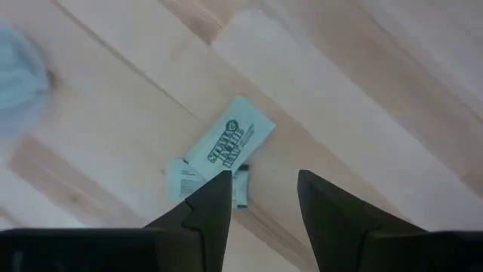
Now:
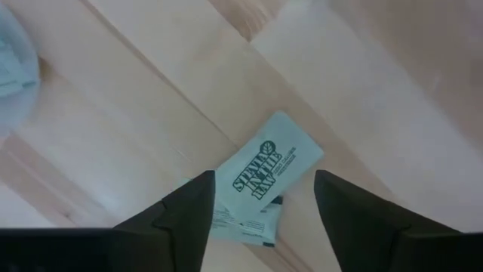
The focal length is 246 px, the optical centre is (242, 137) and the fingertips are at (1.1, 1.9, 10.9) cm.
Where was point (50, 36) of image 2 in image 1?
[57, 52]
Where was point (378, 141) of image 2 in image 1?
[317, 113]
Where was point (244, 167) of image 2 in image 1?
[215, 143]
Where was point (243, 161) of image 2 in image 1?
[213, 138]
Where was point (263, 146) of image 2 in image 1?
[228, 125]
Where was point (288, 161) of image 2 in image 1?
[249, 135]
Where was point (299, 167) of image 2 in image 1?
[257, 138]
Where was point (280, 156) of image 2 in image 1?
[242, 131]
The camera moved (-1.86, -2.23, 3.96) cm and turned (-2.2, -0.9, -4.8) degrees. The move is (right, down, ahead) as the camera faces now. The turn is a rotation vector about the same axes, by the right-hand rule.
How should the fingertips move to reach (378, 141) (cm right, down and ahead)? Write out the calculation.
Match in image 1: (317, 113)
Lens distortion: small
Without the rotation = (317, 113) rotated by (2.2, 0.9, 4.8) degrees = (324, 110)
Parallax in x = 324 − 378 = -54 px
Pixels from centre = 324 − 242 = 82 px
Depth = (focal length × move right − pixels from centre × move ahead) ÷ parallax = (246 × (-1.86) − 82 × 3.96) ÷ (-54) = (-457.56 − 324.72) ÷ (-54) = -782.28 ÷ (-54) = 14.5 cm
Right of the camera = (x − centre x) × depth ÷ focal length = (378 − 242) × 14.5 ÷ 246 = 8.0 cm
Down from the camera = (y − centre y) × depth ÷ focal length = (141 − 137) × 14.5 ÷ 246 = 0.2 cm
Offset = (right, down, depth) − fingertips = (8.0, 0.2, 14.5) − (1.1, 1.9, 10.9) = (6.9, -1.7, 3.6) cm
Would closing now pinch that exact spot? no
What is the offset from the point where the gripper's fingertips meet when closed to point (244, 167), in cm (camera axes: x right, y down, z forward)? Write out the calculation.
Match in image 1: (215, 143)
Lens distortion: small
Without the rotation = (215, 143) rotated by (2.2, 0.9, 4.8) degrees = (219, 131)
Parallax in y = 131 − 167 = -36 px
Pixels from centre = 131 − 137 = -6 px
Depth = (focal length × move down − pixels from centre × move ahead) ÷ parallax = (246 × (-2.23) − (-6) × 3.96) ÷ (-36) = (-548.58 − (-23.76)) ÷ (-36) = -524.82 ÷ (-36) = 14.6 cm
Right of the camera = (x − centre x) × depth ÷ focal length = (244 − 242) × 14.6 ÷ 246 = 0.1 cm
Down from the camera = (y − centre y) × depth ÷ focal length = (167 − 137) × 14.6 ÷ 246 = 1.8 cm
Offset = (right, down, depth) − fingertips = (0.1, 1.8, 14.6) − (1.1, 1.9, 10.9) = (-1.0, -0.1, 3.7) cm
Would closing now pinch that exact spot? no
